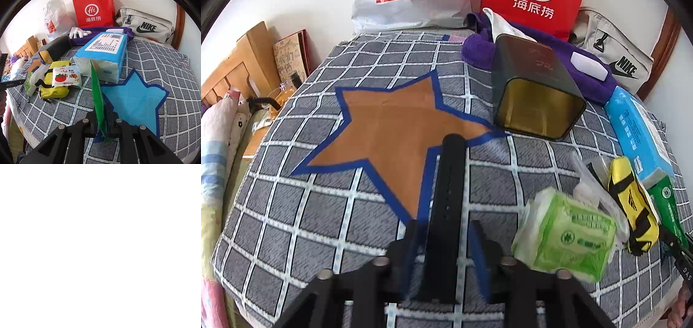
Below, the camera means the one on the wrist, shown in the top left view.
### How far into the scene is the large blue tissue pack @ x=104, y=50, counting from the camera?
13 cm

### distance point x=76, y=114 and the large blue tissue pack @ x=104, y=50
13 cm

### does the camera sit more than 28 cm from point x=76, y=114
no

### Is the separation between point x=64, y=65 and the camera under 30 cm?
yes

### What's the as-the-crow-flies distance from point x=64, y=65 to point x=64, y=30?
40 cm

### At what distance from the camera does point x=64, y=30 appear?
36 cm

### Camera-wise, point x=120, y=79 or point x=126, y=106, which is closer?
point x=126, y=106

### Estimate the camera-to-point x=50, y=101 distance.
14 cm

